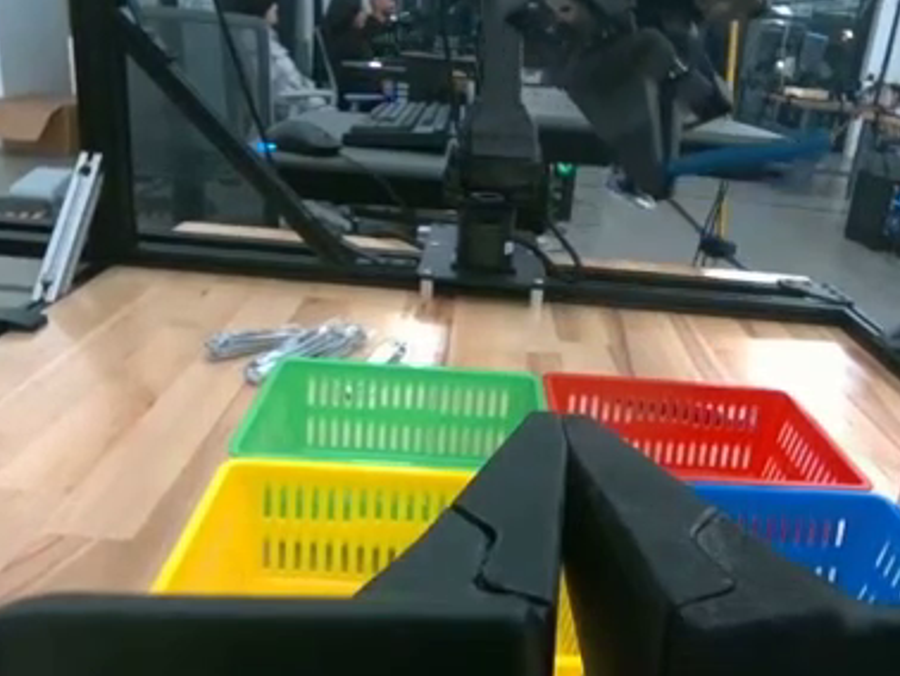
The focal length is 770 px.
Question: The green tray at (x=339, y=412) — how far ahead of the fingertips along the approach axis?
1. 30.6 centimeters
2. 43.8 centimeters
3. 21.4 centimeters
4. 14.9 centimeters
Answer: 1

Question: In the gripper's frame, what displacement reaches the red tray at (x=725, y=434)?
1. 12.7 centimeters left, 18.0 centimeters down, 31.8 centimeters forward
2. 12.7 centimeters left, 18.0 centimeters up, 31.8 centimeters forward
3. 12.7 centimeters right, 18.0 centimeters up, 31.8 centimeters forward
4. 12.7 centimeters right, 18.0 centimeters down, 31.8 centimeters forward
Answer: 4

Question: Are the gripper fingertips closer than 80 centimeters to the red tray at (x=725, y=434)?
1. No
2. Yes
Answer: 2

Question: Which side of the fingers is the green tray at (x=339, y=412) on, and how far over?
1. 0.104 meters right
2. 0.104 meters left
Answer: 2

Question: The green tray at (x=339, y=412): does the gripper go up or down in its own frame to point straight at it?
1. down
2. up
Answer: 1

